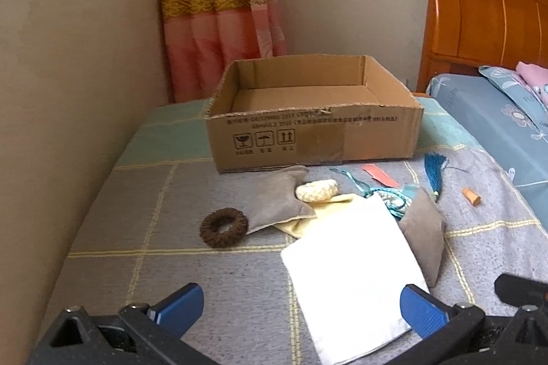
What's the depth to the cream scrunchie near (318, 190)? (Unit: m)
Roughly 0.273 metres from the viewpoint.
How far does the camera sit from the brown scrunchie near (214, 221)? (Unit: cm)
About 28.5 centimetres from the camera.
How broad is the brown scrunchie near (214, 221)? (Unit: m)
It's about 0.047 metres across.
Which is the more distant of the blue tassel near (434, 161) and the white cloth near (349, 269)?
Probably the blue tassel.
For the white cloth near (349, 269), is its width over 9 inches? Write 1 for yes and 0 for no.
0
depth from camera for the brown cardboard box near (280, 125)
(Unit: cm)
About 31.8 centimetres.
